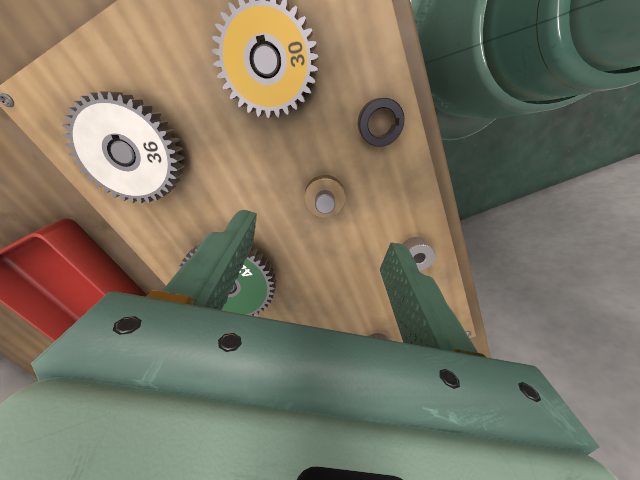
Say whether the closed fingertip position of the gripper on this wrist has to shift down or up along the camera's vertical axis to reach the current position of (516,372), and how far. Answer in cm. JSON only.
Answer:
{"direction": "down", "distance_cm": 3.3}

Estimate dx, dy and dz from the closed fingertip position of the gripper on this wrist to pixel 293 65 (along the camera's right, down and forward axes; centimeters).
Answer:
(-1.7, -10.8, 0.9)

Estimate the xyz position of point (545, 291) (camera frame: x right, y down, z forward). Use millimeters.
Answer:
(638, 146, 752)

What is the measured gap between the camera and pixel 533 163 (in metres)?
1.069

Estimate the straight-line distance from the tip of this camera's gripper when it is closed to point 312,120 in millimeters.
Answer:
102

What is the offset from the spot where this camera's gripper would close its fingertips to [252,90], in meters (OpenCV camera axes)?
(-0.044, -0.096, 0.016)

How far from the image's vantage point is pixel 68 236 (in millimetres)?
240

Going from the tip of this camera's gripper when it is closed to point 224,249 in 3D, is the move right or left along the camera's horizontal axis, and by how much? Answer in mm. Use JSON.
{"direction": "left", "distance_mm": 39}

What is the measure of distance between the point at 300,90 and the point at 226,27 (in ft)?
0.172

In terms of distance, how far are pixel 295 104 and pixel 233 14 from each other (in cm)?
5.6

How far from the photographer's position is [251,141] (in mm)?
206

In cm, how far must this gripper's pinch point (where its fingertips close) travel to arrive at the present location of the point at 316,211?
7.3

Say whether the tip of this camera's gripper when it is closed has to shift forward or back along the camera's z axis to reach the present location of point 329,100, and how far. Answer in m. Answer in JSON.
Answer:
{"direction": "forward", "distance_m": 0.040}

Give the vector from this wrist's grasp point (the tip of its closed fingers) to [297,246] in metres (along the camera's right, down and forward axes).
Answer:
(-0.022, 0.005, 0.099)

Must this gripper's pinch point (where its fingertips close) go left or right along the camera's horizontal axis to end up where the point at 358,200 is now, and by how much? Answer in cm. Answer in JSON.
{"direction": "right", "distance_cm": 3.2}

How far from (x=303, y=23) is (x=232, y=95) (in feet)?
0.194

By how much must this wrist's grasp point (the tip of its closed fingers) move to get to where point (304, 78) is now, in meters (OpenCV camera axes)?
(-0.011, -0.102, 0.013)

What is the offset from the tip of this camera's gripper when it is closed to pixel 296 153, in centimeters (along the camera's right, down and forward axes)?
(-2.0, -7.0, 5.8)

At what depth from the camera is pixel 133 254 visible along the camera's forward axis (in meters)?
0.270

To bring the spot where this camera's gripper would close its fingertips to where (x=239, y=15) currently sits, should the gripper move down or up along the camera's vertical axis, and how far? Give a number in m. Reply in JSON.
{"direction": "up", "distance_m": 0.129}
